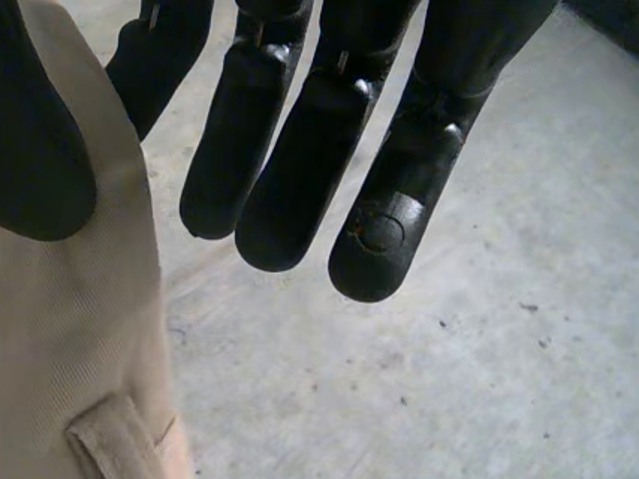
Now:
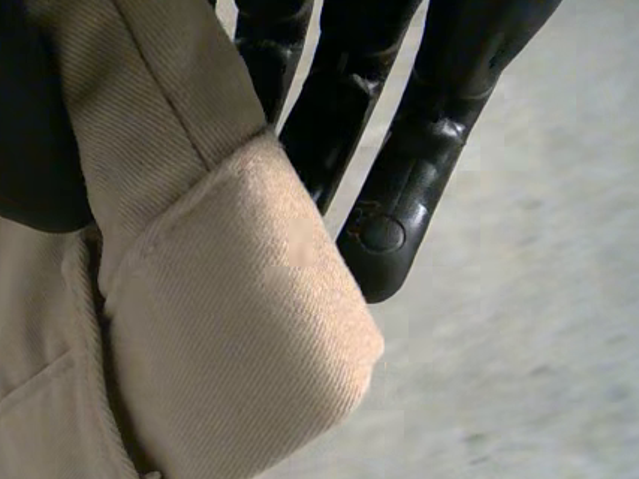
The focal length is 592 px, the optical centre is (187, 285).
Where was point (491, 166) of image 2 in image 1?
[481, 277]
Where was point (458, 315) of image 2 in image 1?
[508, 442]
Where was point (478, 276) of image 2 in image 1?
[511, 393]
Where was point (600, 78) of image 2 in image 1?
[544, 172]
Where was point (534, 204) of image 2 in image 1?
[536, 304]
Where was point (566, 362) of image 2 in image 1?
[637, 465]
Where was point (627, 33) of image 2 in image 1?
[550, 129]
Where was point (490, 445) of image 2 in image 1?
out of view
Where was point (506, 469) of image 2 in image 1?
out of view
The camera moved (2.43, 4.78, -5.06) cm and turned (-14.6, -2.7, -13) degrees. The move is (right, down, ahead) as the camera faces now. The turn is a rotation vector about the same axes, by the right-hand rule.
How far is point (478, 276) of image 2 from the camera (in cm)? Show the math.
Same point in image 1: (511, 393)
Lens distortion: small
Corrected for the turn = (511, 393) rotated by (14.6, 2.7, 13) degrees = (522, 316)
Shift in x = 522 - 478 = 44 px
Pixels from centre = 522 - 187 = 335 px
Depth = (focal length * move right - pixels from centre * move ahead) / shift = (592 * 2.43 - 335 * (-5.06)) / 44 = (1438.56 - (-1695.1)) / 44 = 3133.66 / 44 = 71.2 cm
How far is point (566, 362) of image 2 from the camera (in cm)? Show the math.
Same point in image 1: (637, 465)
Lens distortion: small
Corrected for the turn = (637, 465) rotated by (14.6, 2.7, 13) degrees = (617, 409)
Shift in x = 617 - 566 = 51 px
Pixels from centre = 617 - 187 = 430 px
Depth = (focal length * move right - pixels from centre * move ahead) / shift = (592 * 2.43 - 430 * (-5.06)) / 51 = (1438.56 - (-2175.8)) / 51 = 3614.36 / 51 = 70.9 cm
